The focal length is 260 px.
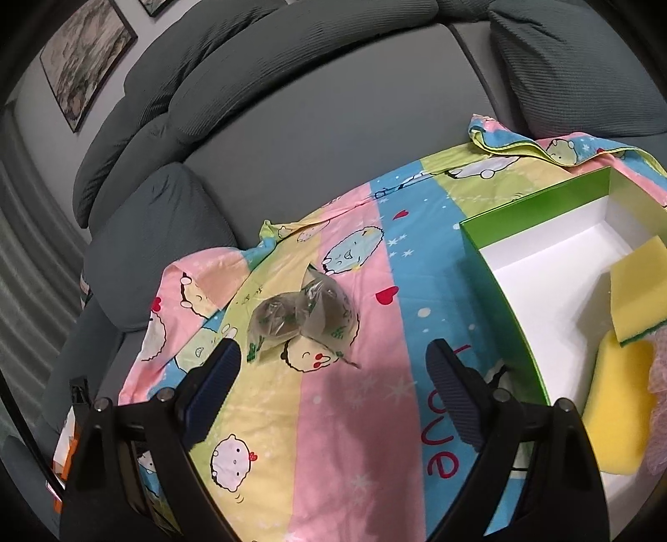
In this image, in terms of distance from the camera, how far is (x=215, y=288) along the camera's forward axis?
497 millimetres

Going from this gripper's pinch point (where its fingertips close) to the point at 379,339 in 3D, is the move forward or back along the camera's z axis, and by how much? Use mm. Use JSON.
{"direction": "forward", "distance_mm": 115}

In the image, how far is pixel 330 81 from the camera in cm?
44.6

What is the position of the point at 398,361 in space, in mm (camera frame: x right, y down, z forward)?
(56, 81, 214)

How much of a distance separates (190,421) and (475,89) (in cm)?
66.9

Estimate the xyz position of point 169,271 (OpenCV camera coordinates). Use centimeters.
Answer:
(-35.4, 0.0, 46.5)

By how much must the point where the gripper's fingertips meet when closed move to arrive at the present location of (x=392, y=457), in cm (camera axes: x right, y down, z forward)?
(4.2, 10.4, 2.3)

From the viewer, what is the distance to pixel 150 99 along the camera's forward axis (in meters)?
0.447

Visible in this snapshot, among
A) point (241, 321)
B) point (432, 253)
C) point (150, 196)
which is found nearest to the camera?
point (432, 253)

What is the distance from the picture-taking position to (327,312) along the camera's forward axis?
0.768ft

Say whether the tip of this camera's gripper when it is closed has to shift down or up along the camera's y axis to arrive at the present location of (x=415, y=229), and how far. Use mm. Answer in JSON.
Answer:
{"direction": "up", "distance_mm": 96}

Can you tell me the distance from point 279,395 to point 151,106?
2.590 feet

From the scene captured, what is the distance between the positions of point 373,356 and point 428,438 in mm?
98

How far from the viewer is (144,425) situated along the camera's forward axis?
0.050 meters

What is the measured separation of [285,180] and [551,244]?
21.39 inches

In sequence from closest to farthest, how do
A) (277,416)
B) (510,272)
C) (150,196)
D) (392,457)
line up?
(392,457) → (510,272) → (277,416) → (150,196)

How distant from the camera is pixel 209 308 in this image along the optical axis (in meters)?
0.498

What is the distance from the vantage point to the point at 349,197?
537 millimetres

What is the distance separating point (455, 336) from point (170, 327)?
50.2 cm

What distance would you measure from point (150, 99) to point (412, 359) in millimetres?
839

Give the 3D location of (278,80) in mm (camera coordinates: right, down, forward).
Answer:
(-127, -427, 446)

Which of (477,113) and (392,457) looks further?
(477,113)

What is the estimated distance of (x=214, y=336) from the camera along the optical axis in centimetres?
47.2

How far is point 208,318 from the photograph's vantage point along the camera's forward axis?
1.613 ft

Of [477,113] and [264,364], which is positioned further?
[477,113]

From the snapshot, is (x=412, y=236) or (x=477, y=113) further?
(x=477, y=113)

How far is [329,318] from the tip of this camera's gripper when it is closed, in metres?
0.104
